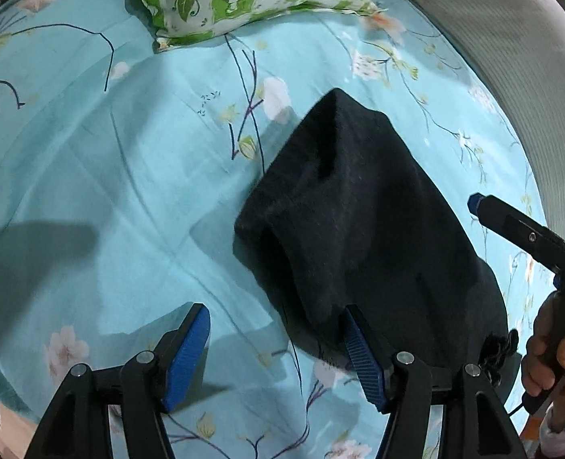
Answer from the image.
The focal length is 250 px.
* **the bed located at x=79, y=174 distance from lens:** 11.1 centimetres
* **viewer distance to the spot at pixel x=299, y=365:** 14.1 centimetres
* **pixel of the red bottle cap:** no red bottle cap in view
